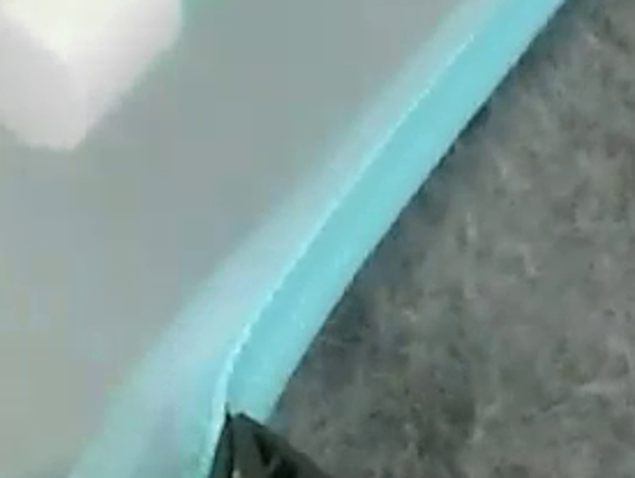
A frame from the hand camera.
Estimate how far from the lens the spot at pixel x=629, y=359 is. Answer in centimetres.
19.5 centimetres
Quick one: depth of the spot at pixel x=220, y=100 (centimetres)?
16.5 centimetres
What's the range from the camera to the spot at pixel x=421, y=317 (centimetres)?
18.6 centimetres
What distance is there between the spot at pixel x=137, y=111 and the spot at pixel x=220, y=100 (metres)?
0.013 metres
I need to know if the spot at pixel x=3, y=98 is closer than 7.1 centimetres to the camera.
no
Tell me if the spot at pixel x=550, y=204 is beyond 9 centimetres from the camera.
yes
